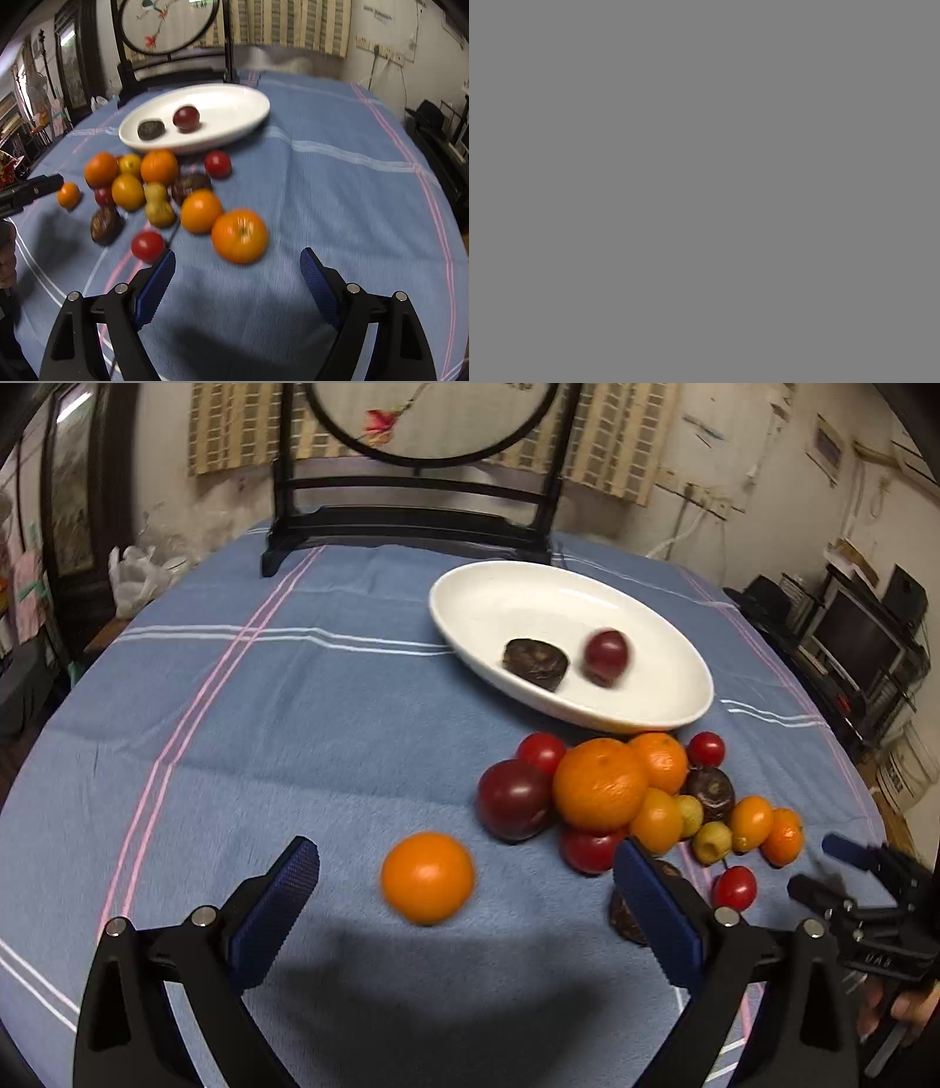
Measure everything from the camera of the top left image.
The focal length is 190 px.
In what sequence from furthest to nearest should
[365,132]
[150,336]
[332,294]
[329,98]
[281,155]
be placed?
1. [329,98]
2. [365,132]
3. [281,155]
4. [150,336]
5. [332,294]

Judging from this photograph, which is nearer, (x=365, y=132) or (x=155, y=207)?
(x=155, y=207)

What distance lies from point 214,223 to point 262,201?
0.058 m

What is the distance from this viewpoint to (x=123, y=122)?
279 mm

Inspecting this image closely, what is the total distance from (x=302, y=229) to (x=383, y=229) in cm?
9.7

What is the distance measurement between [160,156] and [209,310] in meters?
0.163

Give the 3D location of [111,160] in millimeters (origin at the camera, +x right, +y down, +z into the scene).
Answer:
(-142, -35, 180)

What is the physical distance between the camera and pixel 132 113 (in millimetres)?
304

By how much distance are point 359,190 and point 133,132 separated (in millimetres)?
355

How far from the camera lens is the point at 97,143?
313 mm

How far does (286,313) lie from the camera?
11.1 cm

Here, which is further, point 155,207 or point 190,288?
point 155,207

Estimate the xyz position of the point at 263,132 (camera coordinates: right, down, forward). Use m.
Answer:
(0.043, -0.086, 0.266)

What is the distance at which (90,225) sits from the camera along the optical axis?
156 millimetres

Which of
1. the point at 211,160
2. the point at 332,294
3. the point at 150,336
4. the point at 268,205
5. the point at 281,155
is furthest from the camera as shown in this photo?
the point at 281,155

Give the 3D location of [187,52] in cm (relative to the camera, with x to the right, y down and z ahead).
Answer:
(-29.6, -85.9, 90.0)

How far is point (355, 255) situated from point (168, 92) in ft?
1.866

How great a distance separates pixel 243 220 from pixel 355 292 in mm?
92

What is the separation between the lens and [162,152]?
20.1cm

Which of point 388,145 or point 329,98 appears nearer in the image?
point 388,145

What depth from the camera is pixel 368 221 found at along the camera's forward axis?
0.516ft

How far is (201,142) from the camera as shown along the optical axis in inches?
8.24

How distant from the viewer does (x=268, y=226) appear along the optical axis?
165mm
